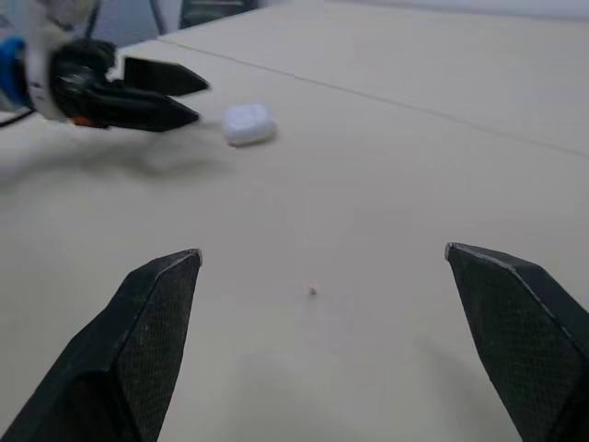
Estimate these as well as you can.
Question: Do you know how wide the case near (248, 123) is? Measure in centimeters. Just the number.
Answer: 4.4

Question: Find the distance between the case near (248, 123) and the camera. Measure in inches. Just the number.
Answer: 12.2

